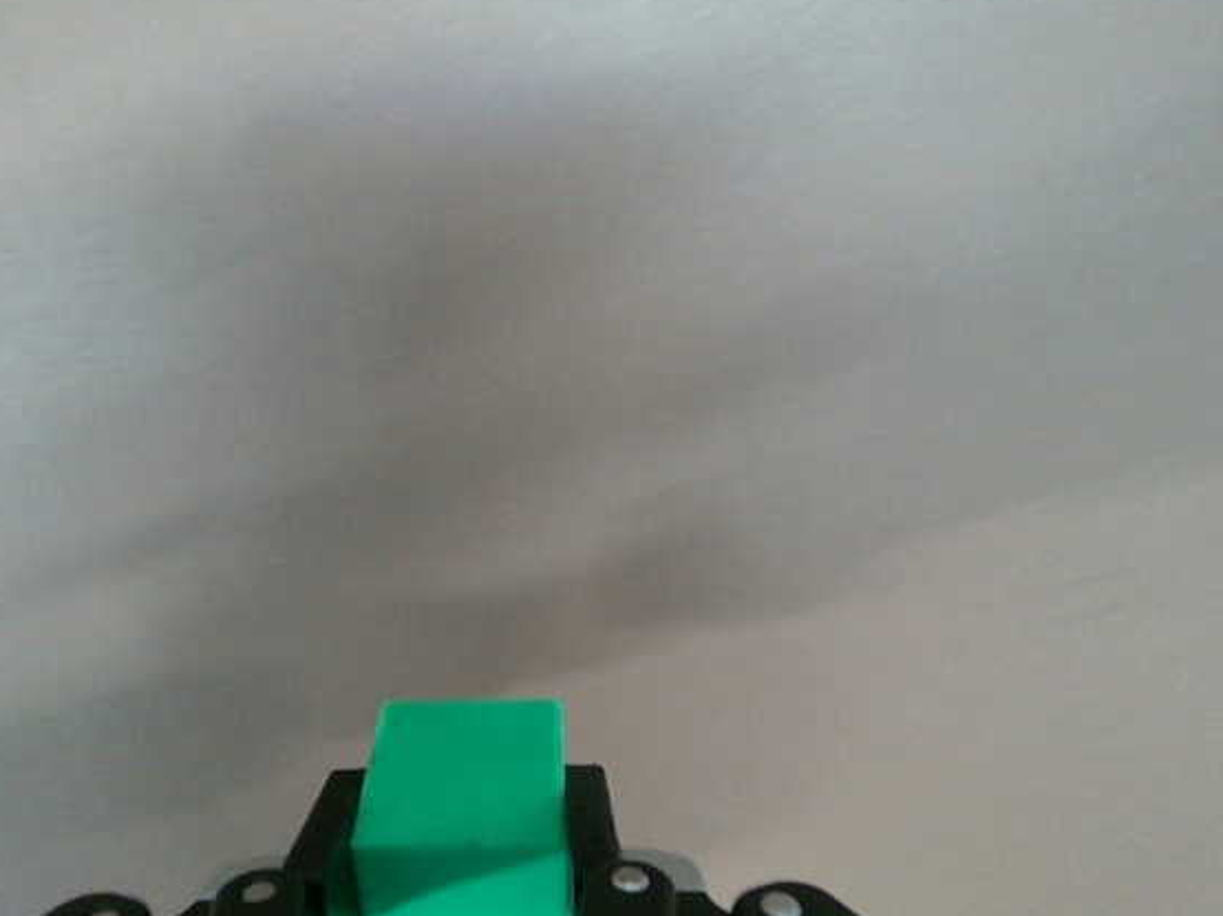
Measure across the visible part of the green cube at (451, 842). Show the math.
Real size ≈ 3.5 cm
Opposite edges: (352, 842), (568, 842)
Size in the image = 568 − 352 = 216 px
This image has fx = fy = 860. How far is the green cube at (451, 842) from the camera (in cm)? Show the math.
Depth = focal length × real size ÷ size in the image = 860 × 3.5 ÷ 216 = 13.9 cm
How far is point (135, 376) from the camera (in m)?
0.21
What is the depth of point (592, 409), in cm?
20.6
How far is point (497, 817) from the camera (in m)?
0.14
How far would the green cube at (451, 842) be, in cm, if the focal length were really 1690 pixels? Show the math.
Depth = focal length × real size ÷ size in the image = 1690 × 3.5 ÷ 216 = 27.4 cm
